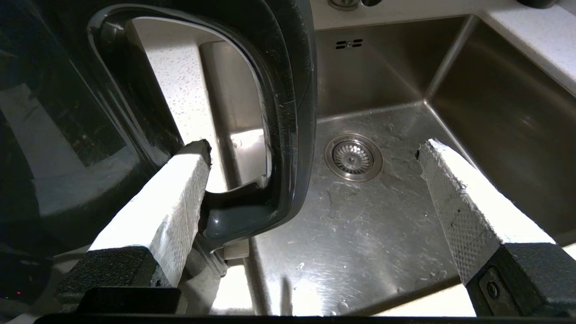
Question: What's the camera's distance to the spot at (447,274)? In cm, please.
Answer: 47.8cm.

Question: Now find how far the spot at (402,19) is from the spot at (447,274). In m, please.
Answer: roughly 0.432m

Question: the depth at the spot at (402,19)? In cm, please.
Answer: 49.5cm from the camera.

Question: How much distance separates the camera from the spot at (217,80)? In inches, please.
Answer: About 18.6in from the camera.

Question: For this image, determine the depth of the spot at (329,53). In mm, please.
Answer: Depth: 504mm.

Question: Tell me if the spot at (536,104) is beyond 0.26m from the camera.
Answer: Yes

